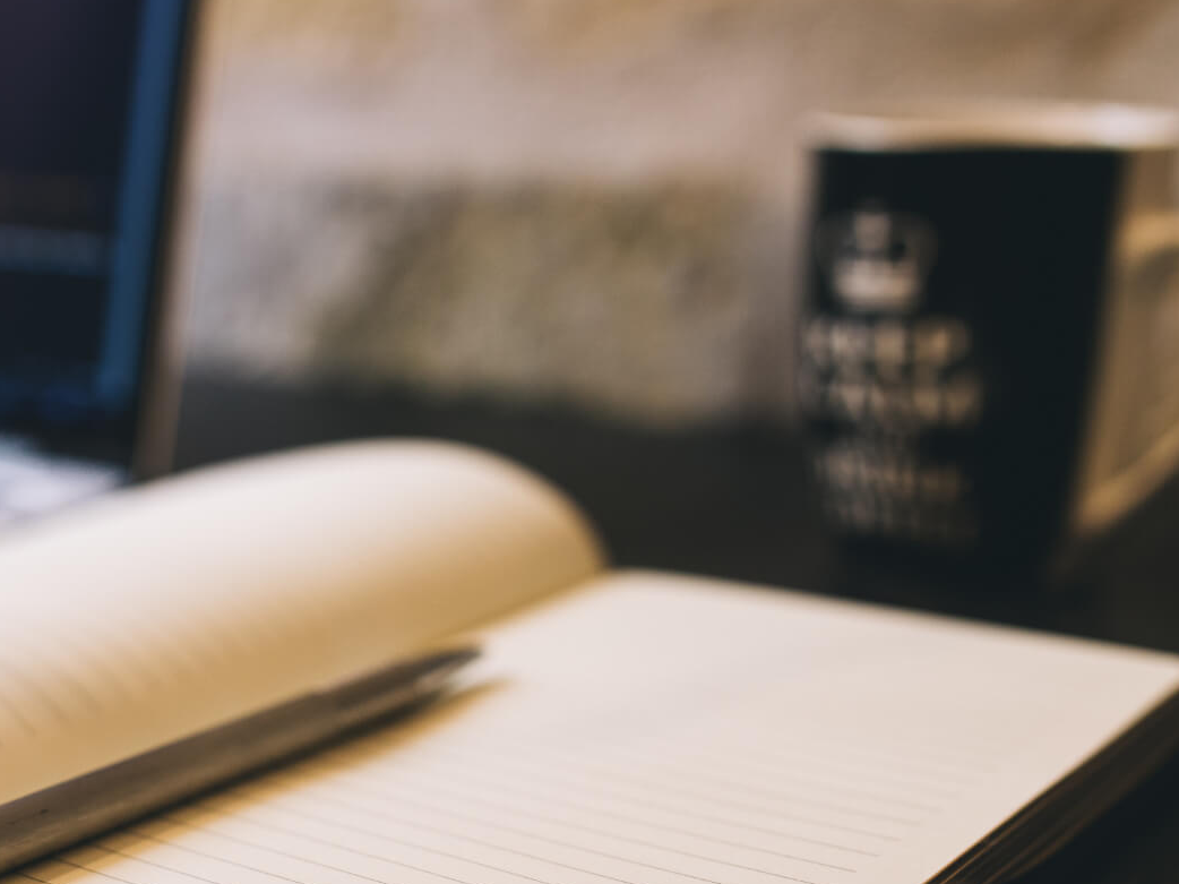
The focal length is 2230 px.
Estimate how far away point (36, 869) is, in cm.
33.8
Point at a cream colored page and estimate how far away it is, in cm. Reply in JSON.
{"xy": [588, 840], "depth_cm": 34.1}
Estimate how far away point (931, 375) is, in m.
0.492
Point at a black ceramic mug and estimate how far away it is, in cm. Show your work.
Pixel: (1006, 325)
Endpoints: (912, 554), (1100, 105)
Size in pixels = √((1100 - 912)² + (554 - 105)²) = 487 px
Physical size ≈ 10.7 cm
Distance = focal length × physical size / size in pixels = 2230 × 10.7 / 487 = 49.0 cm
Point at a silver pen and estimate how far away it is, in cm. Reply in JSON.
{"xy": [153, 781], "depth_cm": 35.5}
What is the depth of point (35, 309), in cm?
58.6
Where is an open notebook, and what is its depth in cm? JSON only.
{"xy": [393, 858], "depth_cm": 33.9}
